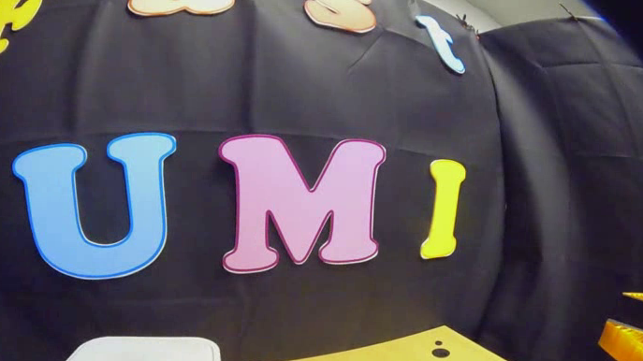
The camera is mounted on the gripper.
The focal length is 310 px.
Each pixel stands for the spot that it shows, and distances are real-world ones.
Find the distance between pixel (x=438, y=344) and pixel (x=329, y=50).
Answer: Roughly 95.2 cm
Compare pixel (x=83, y=353) with pixel (x=329, y=50): which one is closer to the camera?
Answer: Pixel (x=83, y=353)
How far are pixel (x=411, y=203) and pixel (x=83, y=353) from each other?
Answer: Roughly 74.7 cm
Could you estimate how far pixel (x=438, y=344) is from the camera?
Answer: Roughly 73.7 cm
From the camera, how far is pixel (x=411, y=203)?
Answer: Roughly 72.4 cm
